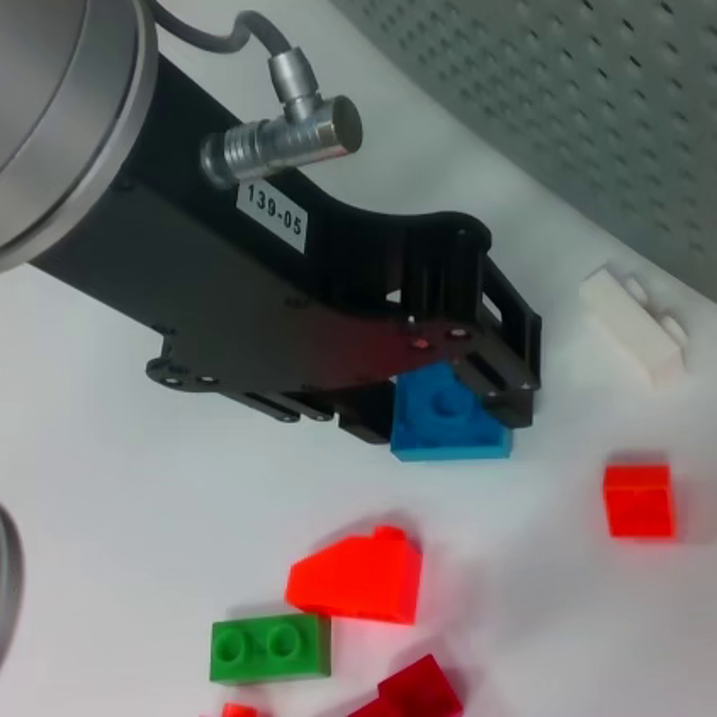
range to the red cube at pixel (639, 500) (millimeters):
255
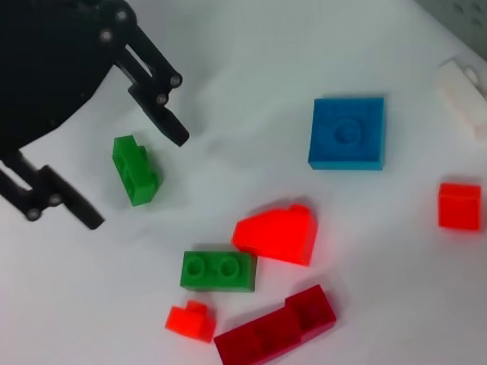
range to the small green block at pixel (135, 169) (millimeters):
318
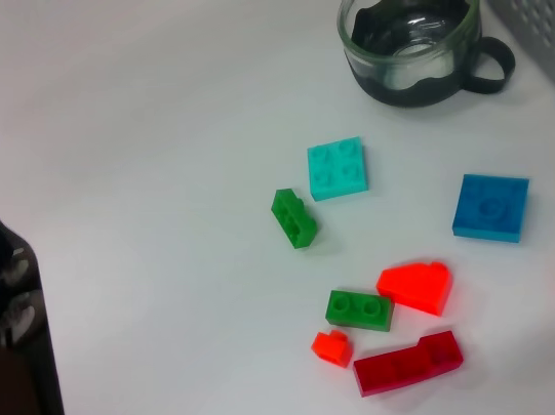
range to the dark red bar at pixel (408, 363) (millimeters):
288
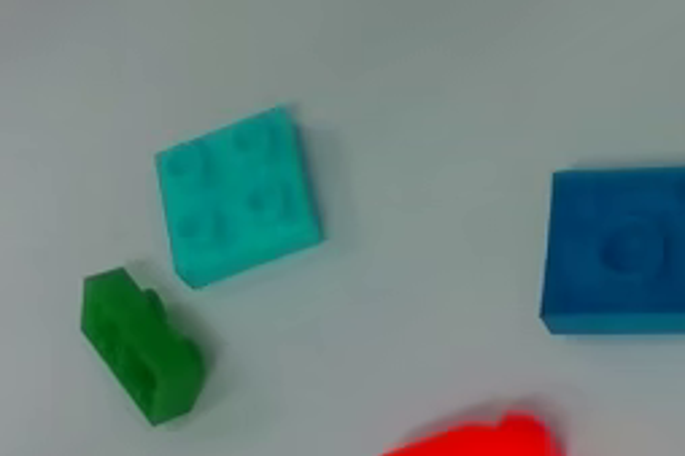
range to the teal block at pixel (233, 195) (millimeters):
352
